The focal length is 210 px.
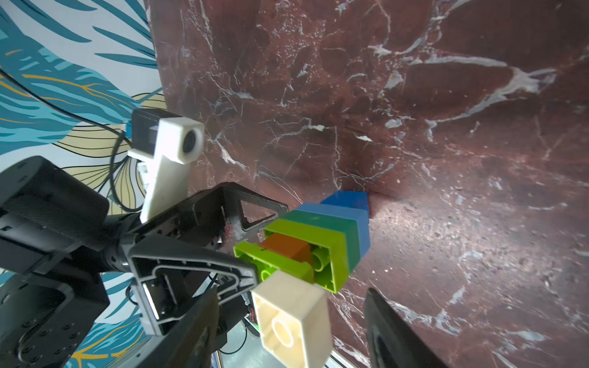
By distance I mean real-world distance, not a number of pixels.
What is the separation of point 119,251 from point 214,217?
0.274ft

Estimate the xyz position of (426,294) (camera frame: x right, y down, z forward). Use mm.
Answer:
(131, 101, 197)

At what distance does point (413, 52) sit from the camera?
15.4cm

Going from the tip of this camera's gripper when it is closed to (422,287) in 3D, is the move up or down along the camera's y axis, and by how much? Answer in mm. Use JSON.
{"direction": "down", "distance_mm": 44}

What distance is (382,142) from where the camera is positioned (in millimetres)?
186

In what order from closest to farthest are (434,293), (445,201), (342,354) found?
(445,201) → (434,293) → (342,354)

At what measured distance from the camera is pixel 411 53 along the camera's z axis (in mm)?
155

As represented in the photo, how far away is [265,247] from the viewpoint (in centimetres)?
14.1

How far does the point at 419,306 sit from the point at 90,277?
1.057ft

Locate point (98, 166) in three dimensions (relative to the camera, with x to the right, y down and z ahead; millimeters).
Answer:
(-440, -30, 475)

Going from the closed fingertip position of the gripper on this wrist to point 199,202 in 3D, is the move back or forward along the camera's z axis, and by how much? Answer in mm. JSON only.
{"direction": "forward", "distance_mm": 103}

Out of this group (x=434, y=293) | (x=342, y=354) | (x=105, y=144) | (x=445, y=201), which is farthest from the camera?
(x=105, y=144)

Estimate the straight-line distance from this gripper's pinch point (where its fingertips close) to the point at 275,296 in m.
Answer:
0.010

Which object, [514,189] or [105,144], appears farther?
[105,144]

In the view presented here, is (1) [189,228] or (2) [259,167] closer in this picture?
(1) [189,228]

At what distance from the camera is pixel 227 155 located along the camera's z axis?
1.187 feet

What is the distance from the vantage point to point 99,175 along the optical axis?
48.0cm

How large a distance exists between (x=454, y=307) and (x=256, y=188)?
26.7cm

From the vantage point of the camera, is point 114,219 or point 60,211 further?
point 114,219

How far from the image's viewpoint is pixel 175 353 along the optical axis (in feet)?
0.207

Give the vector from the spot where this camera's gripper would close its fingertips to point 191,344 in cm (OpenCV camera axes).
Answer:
(-3.5, 0.3, -2.3)

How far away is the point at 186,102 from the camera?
41.0 cm

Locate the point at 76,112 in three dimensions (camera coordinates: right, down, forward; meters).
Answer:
(-0.448, -0.133, 0.433)

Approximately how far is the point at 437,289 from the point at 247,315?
1.341ft

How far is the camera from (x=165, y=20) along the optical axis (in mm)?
378

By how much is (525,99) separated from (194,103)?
0.428 meters

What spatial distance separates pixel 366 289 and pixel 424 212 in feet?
0.379
